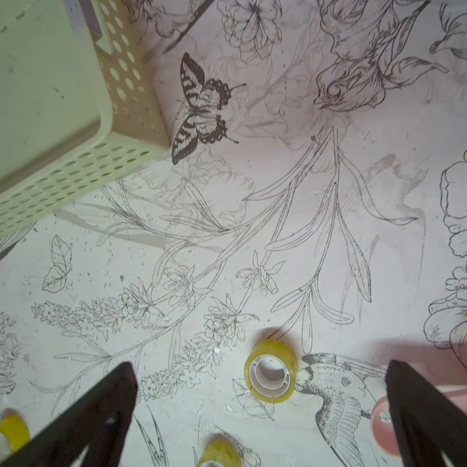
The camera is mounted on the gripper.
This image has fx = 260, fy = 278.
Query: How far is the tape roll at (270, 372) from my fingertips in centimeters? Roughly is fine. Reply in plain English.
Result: Estimated at 16 cm.
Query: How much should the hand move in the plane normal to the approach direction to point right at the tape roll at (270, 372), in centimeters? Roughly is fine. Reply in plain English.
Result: The gripper should go 1 cm to the right and 13 cm down.
